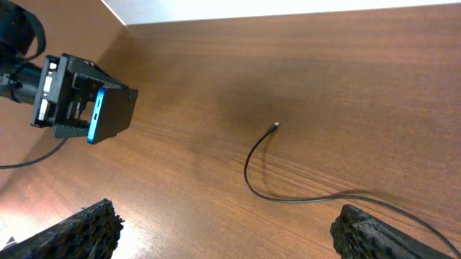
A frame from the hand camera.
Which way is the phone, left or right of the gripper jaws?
left

